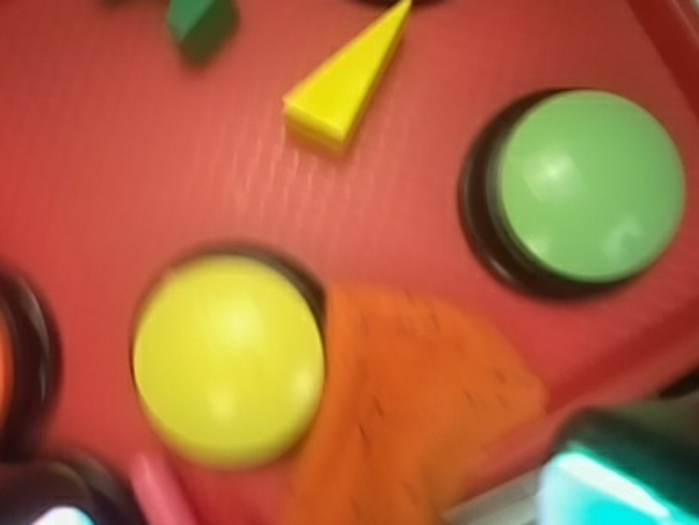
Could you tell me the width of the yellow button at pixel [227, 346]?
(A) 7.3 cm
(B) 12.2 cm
A
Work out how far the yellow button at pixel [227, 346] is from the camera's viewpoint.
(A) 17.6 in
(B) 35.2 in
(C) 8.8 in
C
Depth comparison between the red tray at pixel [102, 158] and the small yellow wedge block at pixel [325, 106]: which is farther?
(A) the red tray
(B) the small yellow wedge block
A
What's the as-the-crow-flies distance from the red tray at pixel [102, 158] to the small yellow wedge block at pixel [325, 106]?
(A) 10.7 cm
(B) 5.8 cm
A
